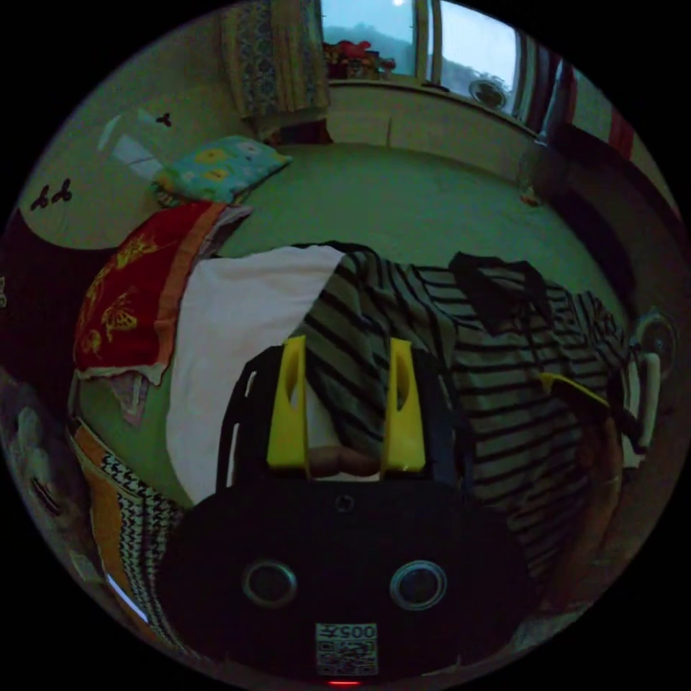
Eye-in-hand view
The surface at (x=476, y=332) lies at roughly 40.2cm from the camera.
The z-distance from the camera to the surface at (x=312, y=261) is 34.5cm.
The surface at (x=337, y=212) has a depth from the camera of 60.3cm.
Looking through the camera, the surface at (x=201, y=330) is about 27.5cm away.
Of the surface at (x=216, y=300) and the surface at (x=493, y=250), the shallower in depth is the surface at (x=216, y=300).
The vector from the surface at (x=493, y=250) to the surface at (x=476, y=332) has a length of 40.3cm.
